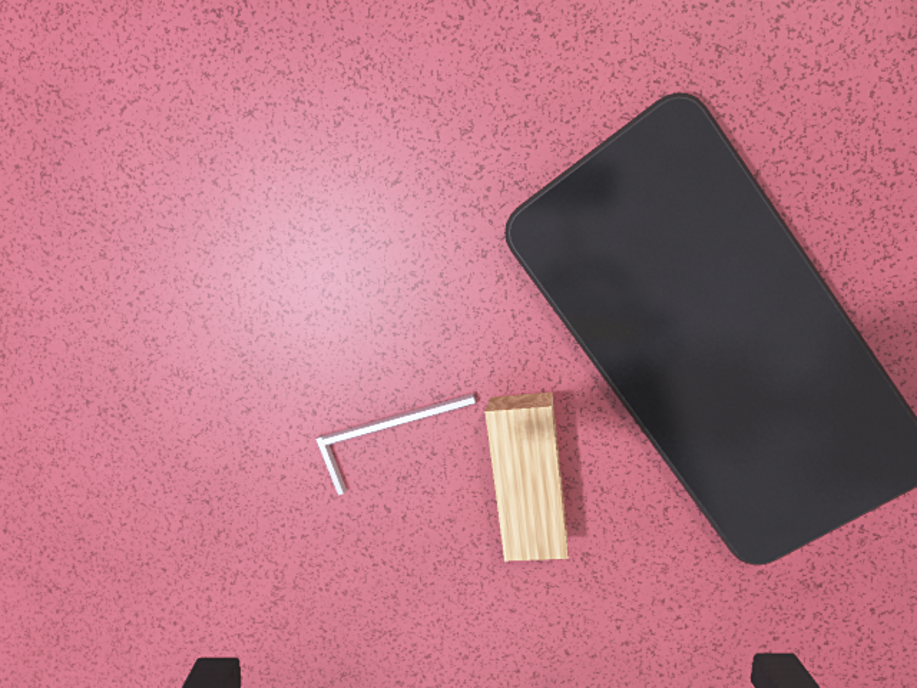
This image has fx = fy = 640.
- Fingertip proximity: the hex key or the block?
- the block
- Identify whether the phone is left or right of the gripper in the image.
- right
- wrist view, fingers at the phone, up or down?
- up
